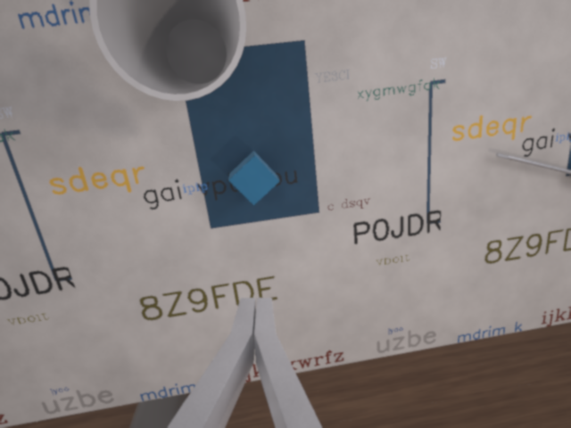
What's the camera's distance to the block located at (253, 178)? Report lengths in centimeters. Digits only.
25.7
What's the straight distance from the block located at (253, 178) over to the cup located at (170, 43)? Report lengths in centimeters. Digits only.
11.4
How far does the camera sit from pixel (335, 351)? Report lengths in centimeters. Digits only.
35.0
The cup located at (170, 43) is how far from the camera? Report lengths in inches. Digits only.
9.6
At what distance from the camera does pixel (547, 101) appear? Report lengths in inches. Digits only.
11.6
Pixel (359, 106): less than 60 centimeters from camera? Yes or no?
Yes.
